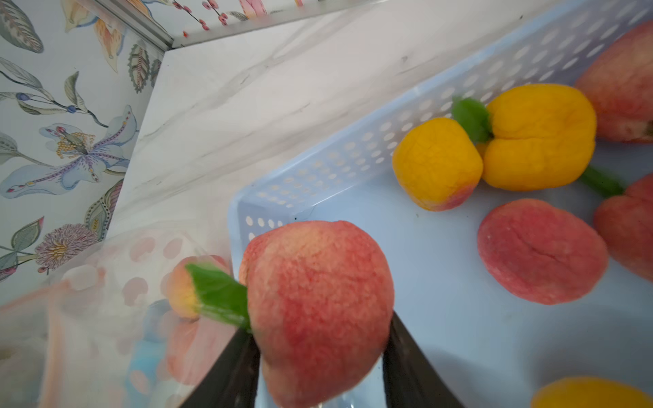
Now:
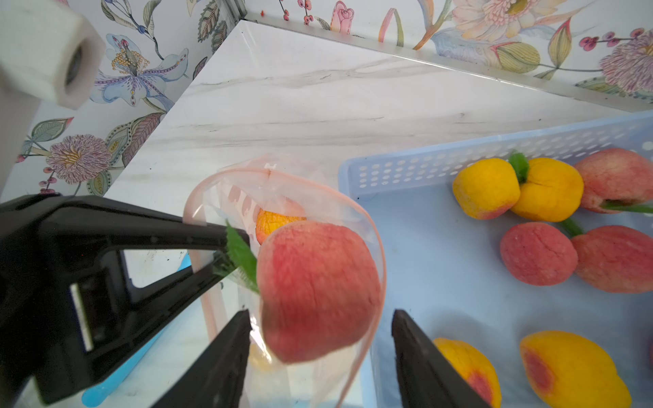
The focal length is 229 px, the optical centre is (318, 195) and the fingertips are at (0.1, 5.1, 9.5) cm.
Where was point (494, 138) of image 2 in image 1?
[410, 95]
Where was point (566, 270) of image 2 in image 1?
[582, 281]
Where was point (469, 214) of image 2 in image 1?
[423, 207]
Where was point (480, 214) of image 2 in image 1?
[433, 207]
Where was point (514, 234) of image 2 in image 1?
[486, 230]
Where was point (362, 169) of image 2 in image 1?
[261, 195]
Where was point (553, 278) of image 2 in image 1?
[561, 295]
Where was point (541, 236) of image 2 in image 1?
[522, 233]
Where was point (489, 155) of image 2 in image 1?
[424, 117]
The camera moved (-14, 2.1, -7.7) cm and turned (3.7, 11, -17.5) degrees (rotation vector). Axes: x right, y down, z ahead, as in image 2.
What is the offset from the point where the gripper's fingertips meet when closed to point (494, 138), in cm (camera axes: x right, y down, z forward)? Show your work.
In image 1: (410, 95)
Lens distortion: small
Without the rotation = (410, 95) rotated by (-3.7, -11, 17.5) degrees = (382, 141)
Parallax in x = 382 − 494 = -112 px
Pixels from centre = 382 − 318 = 64 px
Depth = (focal length × move right − pixels from centre × move ahead) / parallax = (229 × (-14) − 64 × (-7.7)) / (-112) = (-3206 − (-492.8)) / (-112) = -2713.2 / (-112) = 24.2 cm
Right of the camera ≈ 18.7 cm
Down from the camera ≈ -5.6 cm
From the fingertips = (right, down, depth) − fingertips = (18.7, -5.6, 24.2) − (0.1, 5.1, 9.5) = (18.6, -10.7, 14.7) cm
Between the fingers? no
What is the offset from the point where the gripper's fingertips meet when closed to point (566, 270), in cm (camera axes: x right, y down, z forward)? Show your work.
In image 1: (582, 281)
Lens distortion: small
Without the rotation = (582, 281) rotated by (-3.7, -11, 17.5) degrees = (472, 343)
Parallax in x = 472 − 566 = -94 px
Pixels from centre = 472 − 318 = 154 px
Depth = (focal length × move right − pixels from centre × move ahead) / parallax = (229 × (-14) − 154 × (-7.7)) / (-94) = (-3206 − (-1185.8)) / (-94) = -2020.2 / (-94) = 21.5 cm
Right of the camera ≈ 23.4 cm
Down from the camera ≈ 6.6 cm
From the fingertips = (right, down, depth) − fingertips = (23.4, 6.6, 21.5) − (0.1, 5.1, 9.5) = (23.3, 1.5, 12.0) cm
Between the fingers? no
